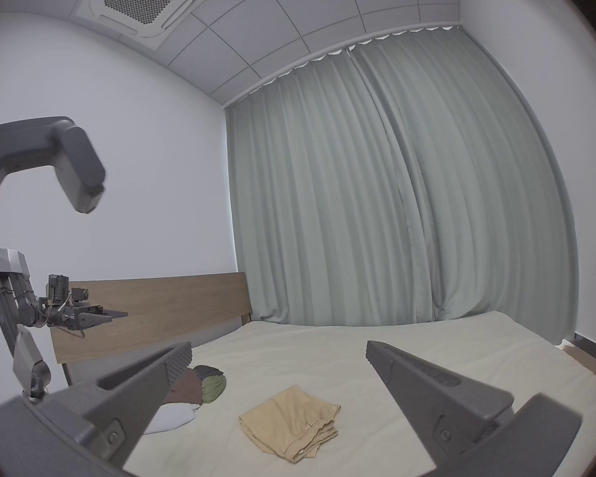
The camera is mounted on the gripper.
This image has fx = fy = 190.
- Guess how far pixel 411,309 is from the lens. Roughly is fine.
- approx. 1.15 meters
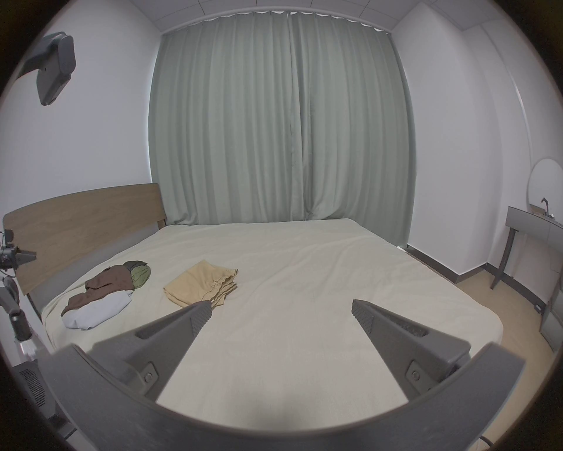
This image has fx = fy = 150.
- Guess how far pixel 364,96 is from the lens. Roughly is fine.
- approx. 1.08 meters
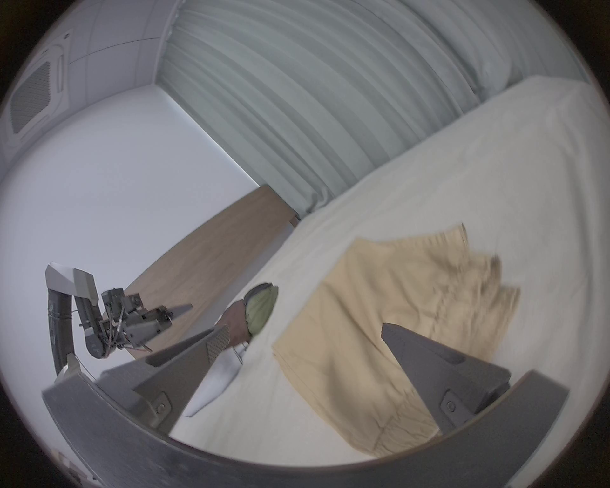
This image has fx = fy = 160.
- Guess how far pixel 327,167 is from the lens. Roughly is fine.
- approx. 1.09 meters
